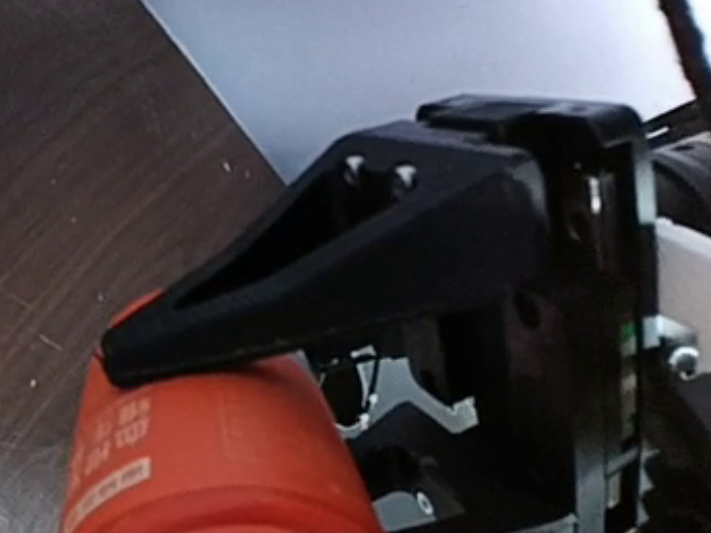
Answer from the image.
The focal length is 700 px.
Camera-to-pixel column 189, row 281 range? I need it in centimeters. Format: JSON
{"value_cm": 13.0}
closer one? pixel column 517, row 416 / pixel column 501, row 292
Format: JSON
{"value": "pixel column 501, row 292"}
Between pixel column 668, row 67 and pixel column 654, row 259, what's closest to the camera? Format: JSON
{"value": "pixel column 654, row 259"}
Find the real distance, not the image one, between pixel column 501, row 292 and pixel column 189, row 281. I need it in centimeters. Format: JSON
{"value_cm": 5.8}
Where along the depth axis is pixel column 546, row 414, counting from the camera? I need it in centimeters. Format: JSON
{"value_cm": 13.6}
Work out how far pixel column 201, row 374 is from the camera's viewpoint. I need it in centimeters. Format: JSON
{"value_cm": 11.5}
